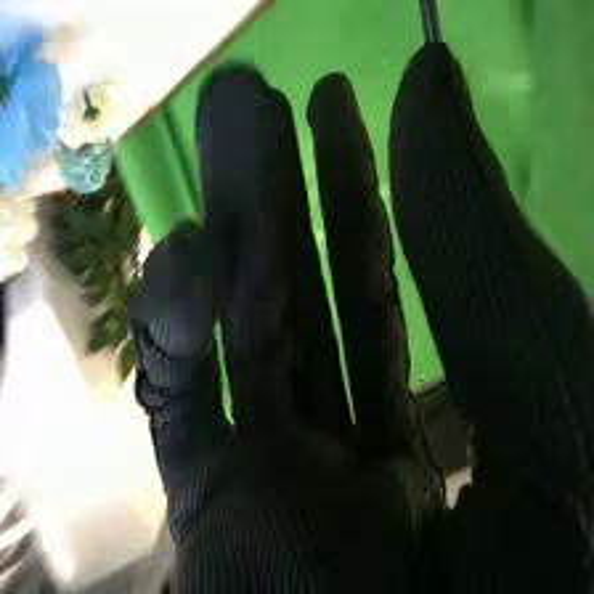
Input: Give me the depth of the point at [454, 27]. Roughly is fine.
Output: ~101 cm
Input: Work out how far the point at [470, 67] is from the camera's viewpoint. Roughly is fine.
Output: ~104 cm
Input: What is the true 3D distance from the point at [454, 27] to the point at [470, 67]? Roughly is fine.
Output: ~10 cm
